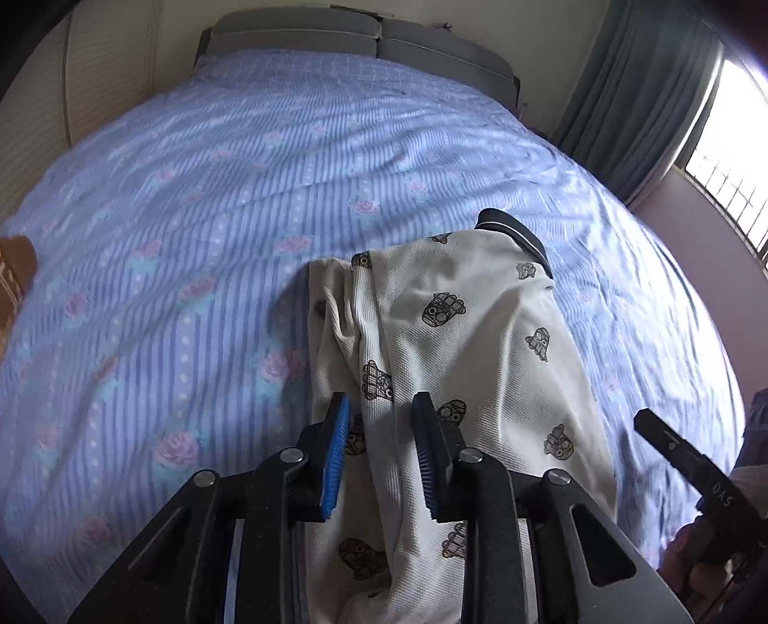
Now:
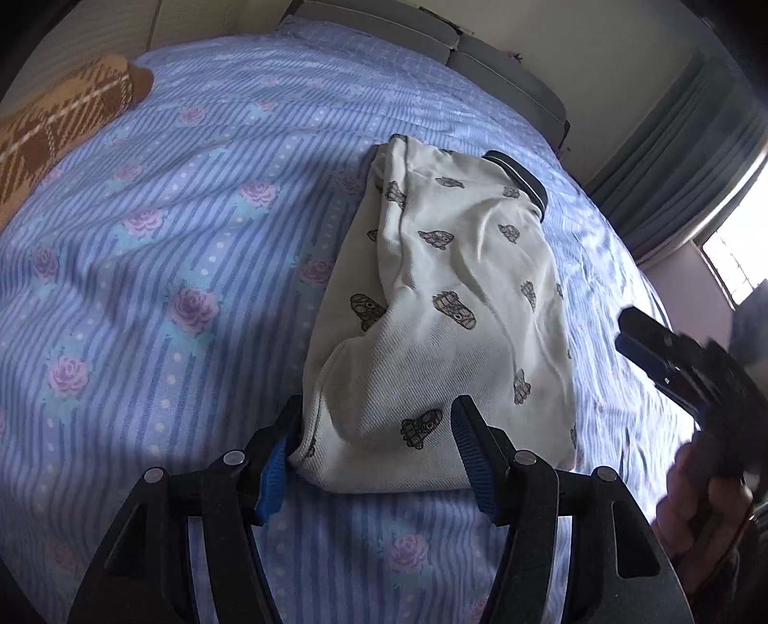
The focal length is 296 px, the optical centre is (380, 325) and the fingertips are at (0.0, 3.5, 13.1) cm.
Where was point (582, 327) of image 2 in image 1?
[613, 385]
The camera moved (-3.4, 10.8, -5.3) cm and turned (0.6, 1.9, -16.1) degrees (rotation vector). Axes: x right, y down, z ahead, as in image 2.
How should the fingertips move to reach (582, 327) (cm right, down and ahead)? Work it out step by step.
Same point in image 1: (613, 385)
Lens distortion: too large to triangulate
Depth by eye ≈ 24.9 cm
Right of the camera ≈ 20.6 cm
Down from the camera ≈ 0.1 cm
Offset = (right, down, depth) - fingertips = (20.6, 0.1, 24.9) - (0.0, 3.5, 13.1) = (20.6, -3.4, 11.8) cm
Between the fingers? no
